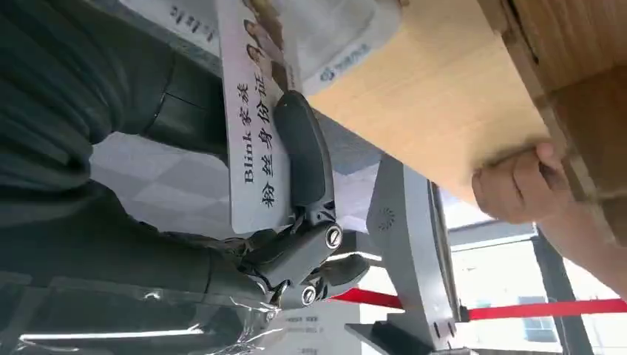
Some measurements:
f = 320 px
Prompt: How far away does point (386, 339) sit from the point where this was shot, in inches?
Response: About 44.8 inches from the camera.

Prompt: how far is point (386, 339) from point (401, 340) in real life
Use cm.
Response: My estimate is 5.4 centimetres.

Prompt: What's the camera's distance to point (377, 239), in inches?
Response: Around 49.1 inches.

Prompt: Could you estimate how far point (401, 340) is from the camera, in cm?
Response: Close to 112.2 centimetres.

